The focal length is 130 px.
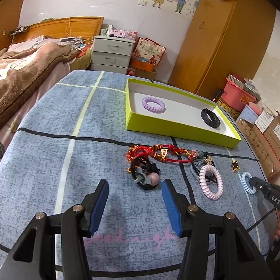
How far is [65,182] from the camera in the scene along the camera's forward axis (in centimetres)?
12.0

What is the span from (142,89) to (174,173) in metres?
0.22

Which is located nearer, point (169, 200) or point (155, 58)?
point (169, 200)

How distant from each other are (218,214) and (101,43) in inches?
54.16

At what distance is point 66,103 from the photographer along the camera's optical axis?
20.9 cm

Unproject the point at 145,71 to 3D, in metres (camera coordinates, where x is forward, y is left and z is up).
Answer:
(1.445, -0.070, 0.830)

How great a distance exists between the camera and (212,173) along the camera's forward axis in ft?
0.59

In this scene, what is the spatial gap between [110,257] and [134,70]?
1.58m

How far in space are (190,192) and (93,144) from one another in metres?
0.14

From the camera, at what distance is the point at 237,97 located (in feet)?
2.76

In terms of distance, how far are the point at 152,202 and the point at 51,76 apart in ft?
2.19

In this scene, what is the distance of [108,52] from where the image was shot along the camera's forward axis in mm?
1042

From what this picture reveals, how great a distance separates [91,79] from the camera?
1.007ft

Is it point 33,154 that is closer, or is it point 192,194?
point 33,154

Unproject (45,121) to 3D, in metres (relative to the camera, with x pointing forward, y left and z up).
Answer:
(0.167, 0.146, 0.031)

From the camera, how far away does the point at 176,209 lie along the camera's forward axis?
2.94 inches

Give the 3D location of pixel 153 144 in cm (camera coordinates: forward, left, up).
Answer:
(19.9, -2.1, -0.7)

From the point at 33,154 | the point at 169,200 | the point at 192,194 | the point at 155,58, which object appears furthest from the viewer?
the point at 155,58

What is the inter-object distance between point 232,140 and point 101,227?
0.983ft

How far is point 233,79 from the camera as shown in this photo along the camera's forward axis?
2.695 ft

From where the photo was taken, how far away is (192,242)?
46mm

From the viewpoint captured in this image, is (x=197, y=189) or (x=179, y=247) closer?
(x=179, y=247)

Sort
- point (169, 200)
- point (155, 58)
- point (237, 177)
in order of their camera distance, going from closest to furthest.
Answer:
point (169, 200), point (237, 177), point (155, 58)
